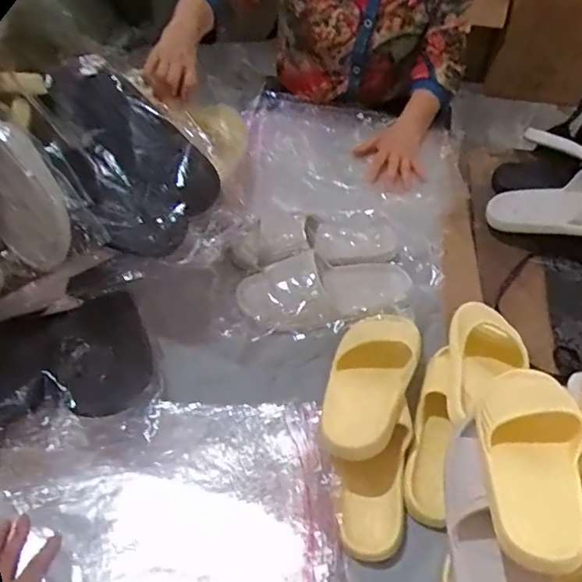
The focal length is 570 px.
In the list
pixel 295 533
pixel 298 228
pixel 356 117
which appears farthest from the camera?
pixel 356 117

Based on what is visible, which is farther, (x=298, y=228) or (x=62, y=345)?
(x=298, y=228)

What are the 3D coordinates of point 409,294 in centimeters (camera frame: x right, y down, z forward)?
(18.3, 0.5, 88.5)

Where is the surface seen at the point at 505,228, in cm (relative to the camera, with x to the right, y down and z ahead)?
(38.8, -11.3, 103.4)

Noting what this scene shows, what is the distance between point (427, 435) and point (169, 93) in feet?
2.16

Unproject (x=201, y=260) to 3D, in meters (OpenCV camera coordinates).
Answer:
(-0.117, -0.039, 0.754)

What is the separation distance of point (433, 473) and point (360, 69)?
0.96 metres

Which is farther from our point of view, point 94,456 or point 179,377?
point 179,377

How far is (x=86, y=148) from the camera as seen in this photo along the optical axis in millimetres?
831

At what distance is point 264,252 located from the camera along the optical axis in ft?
3.11

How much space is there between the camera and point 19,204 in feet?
2.35

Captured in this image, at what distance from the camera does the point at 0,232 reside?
737 mm

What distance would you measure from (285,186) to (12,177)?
528 mm

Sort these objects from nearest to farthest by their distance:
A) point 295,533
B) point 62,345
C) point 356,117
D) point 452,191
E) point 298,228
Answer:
point 295,533 < point 62,345 < point 298,228 < point 452,191 < point 356,117

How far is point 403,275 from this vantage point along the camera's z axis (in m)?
0.89

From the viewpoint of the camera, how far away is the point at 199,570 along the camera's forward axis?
0.65 metres

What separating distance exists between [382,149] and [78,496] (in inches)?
32.18

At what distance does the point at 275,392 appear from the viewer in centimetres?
82.5

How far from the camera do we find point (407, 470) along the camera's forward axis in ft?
2.38

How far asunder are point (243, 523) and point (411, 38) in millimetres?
1077

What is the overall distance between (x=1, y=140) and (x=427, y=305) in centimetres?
63.3

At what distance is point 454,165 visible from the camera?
111.0 centimetres

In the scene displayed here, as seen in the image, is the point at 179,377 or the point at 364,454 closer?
the point at 364,454
